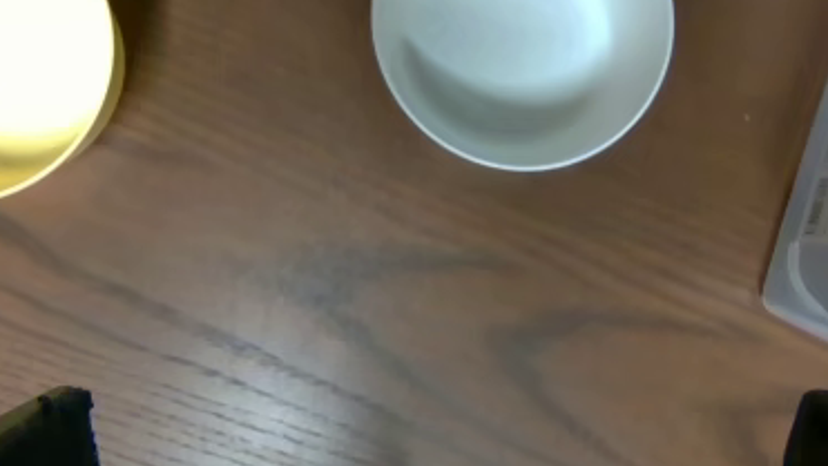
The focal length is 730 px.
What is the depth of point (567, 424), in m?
0.327
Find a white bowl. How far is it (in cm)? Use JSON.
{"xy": [523, 3], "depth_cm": 32.7}
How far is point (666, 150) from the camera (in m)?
0.332
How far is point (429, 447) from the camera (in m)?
0.324
